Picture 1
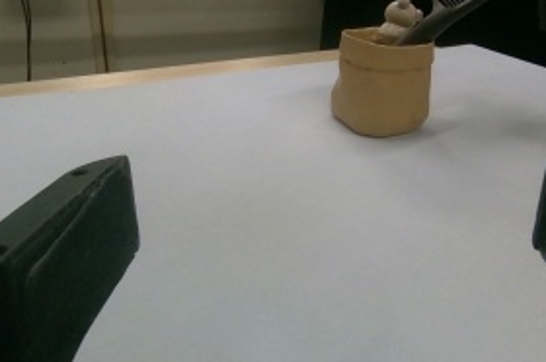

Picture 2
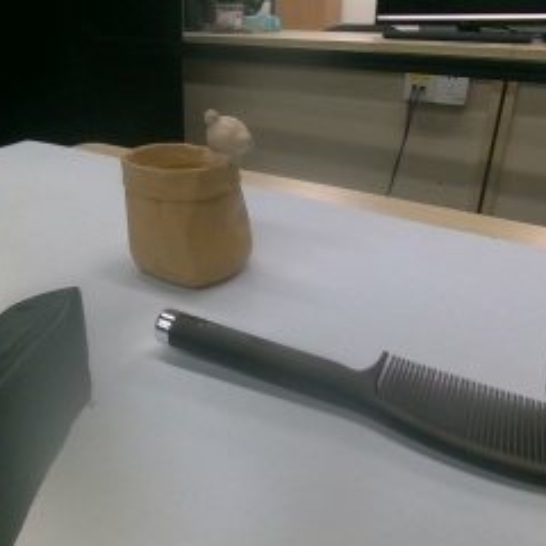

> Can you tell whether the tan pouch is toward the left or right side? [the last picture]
left
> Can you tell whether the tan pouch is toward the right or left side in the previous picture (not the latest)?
right
